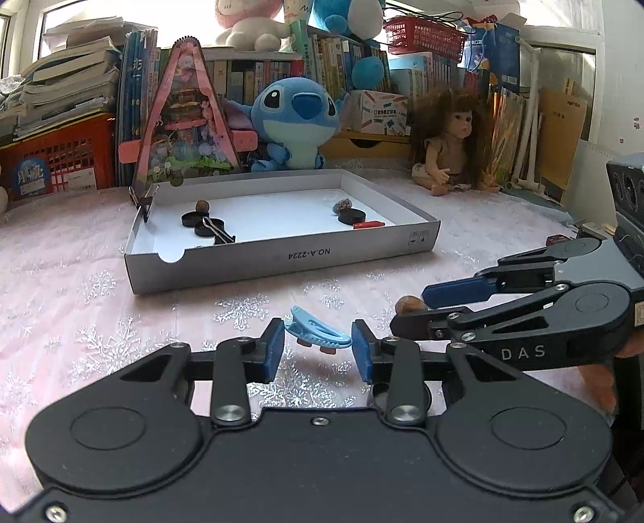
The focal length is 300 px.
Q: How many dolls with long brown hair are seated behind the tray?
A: There is one doll with long brown hair.
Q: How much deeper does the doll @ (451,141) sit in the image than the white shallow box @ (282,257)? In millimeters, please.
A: 316
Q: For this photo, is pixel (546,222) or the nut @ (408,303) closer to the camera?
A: nut @ (408,303)
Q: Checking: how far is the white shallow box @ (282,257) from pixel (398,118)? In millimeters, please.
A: 524
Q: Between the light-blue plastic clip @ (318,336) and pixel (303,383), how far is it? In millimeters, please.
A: 31
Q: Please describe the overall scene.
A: A table covered with a pale pink, snowflake-patterned cloth holds a shallow white tray containing several small items. Black gripper jaws with blue tips are in the foreground near a light-blue clip, and another similar device is at the right. Books, plush toys, a doll and baskets are arranged in the background.
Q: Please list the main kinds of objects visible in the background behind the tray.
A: Books, plush toys, a doll, plastic baskets, stacked papers
